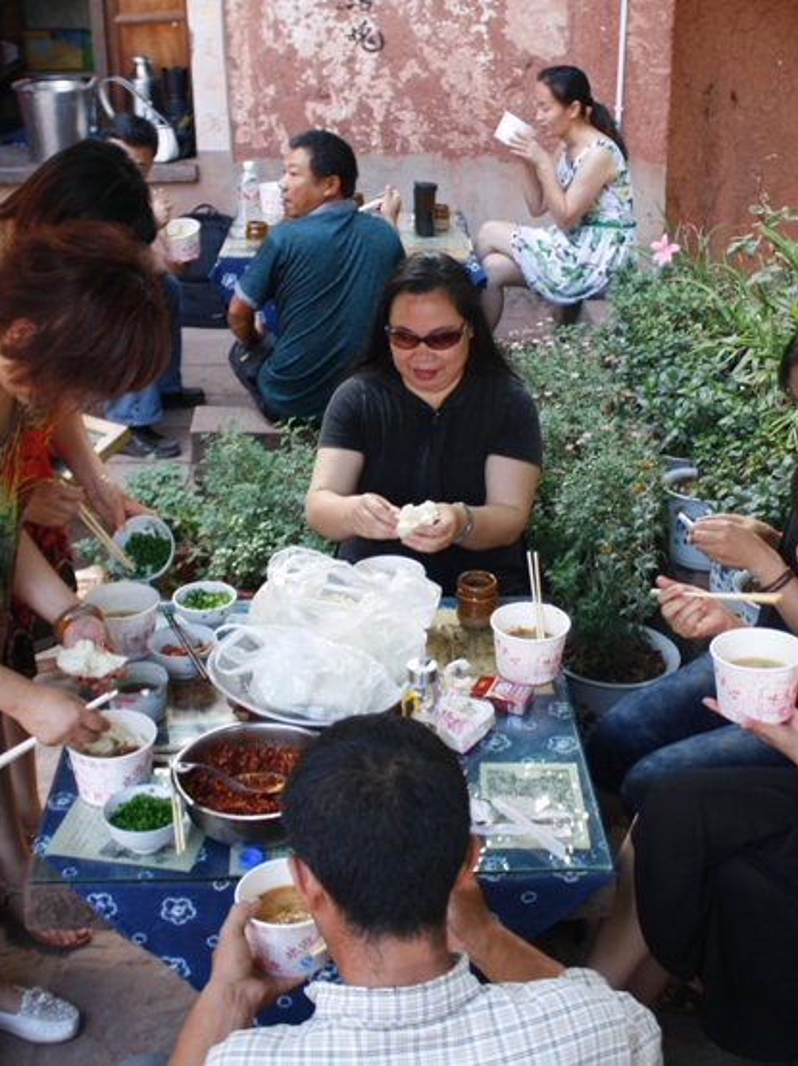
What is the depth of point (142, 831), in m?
2.271
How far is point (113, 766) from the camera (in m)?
2.361
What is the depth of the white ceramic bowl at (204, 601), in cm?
289.4
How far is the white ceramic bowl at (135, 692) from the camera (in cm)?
264.6
